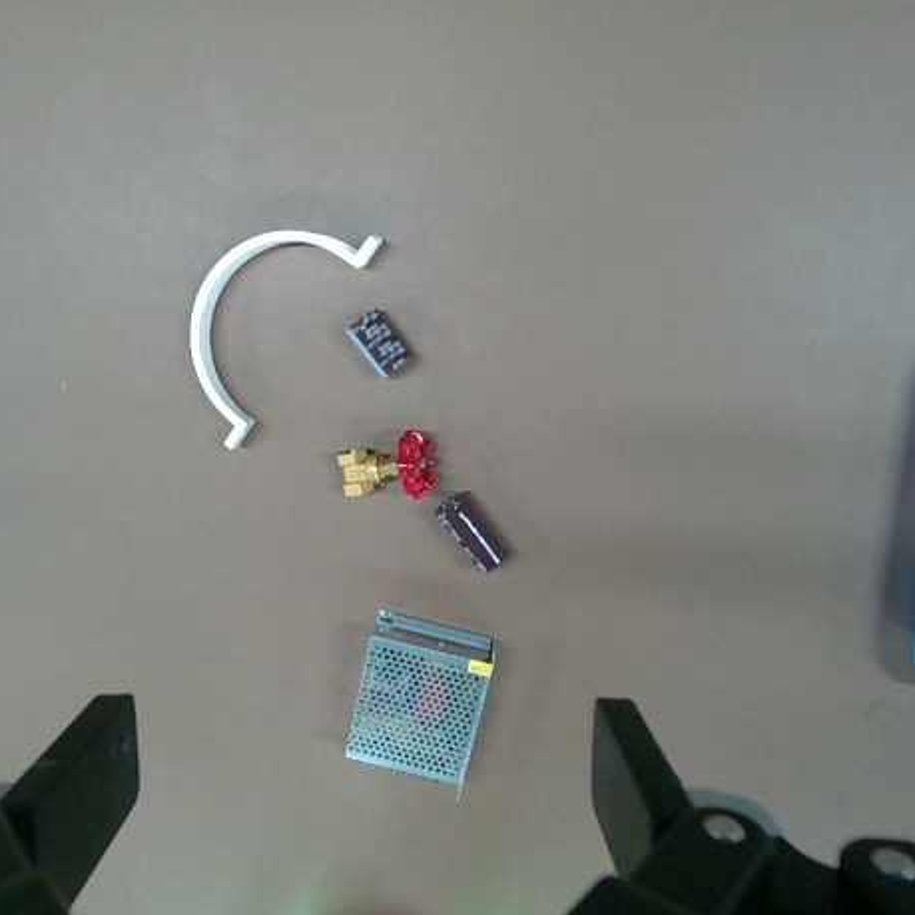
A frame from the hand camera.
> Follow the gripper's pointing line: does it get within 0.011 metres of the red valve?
no
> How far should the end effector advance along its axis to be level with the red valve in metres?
Something like 0.415 metres.
